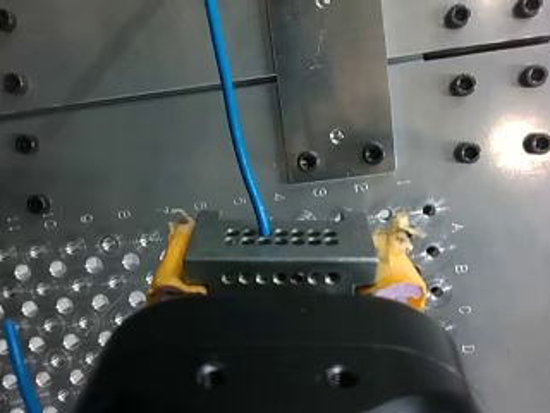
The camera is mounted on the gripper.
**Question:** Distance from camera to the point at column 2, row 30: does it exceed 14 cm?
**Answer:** Yes.

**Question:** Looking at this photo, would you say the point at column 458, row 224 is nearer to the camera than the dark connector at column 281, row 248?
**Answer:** No.

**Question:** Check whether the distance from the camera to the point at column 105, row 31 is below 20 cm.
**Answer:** No.

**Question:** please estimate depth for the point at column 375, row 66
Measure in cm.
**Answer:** 24.0 cm.

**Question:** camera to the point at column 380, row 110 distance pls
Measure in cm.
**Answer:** 24.2 cm.

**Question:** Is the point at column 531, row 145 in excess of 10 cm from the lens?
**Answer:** Yes.

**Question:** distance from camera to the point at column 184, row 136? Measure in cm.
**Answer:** 26.0 cm.

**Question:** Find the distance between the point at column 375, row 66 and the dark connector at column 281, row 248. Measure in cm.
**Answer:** 15.4 cm.

